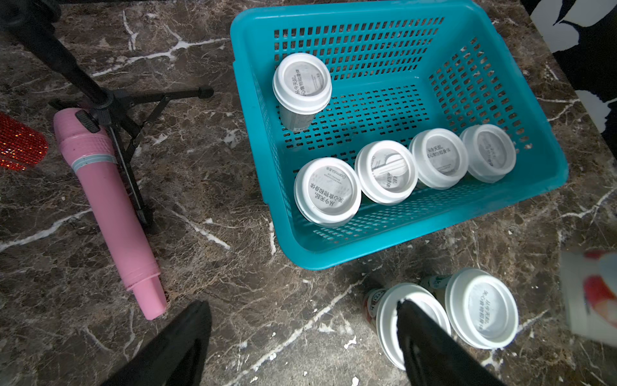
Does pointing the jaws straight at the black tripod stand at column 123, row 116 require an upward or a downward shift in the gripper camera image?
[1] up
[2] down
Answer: 1
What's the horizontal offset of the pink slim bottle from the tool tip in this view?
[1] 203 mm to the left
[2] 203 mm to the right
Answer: 1
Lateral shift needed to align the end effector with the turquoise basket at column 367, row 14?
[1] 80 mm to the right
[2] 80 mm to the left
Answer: 1
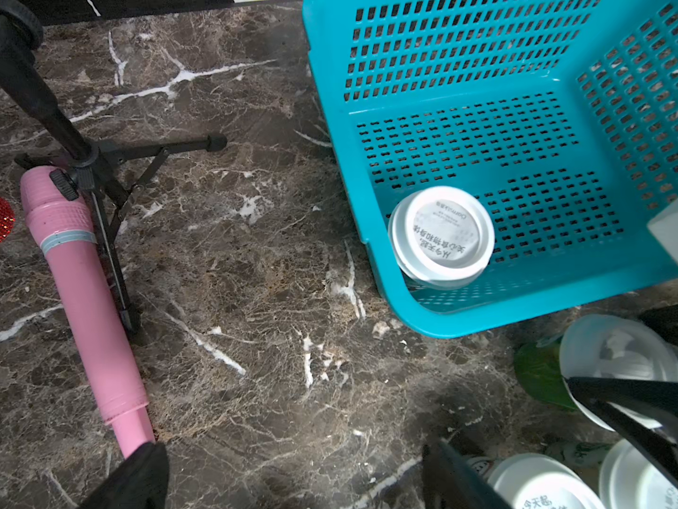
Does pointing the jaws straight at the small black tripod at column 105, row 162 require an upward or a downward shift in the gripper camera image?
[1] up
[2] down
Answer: 1
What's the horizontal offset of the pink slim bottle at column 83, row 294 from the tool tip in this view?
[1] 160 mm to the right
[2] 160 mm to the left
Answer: 2
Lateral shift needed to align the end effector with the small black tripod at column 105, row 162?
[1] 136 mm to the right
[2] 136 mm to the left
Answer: 2
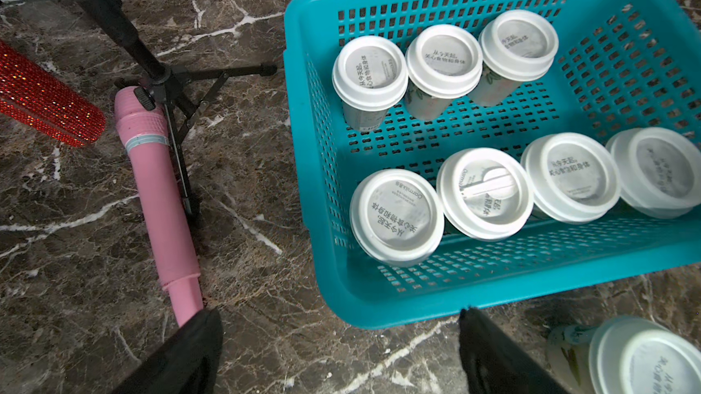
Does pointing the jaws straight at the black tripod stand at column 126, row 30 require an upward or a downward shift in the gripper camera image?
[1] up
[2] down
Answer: 1
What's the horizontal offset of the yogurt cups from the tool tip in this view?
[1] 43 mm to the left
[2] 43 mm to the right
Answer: 2
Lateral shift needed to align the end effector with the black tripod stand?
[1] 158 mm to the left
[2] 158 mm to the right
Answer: 1
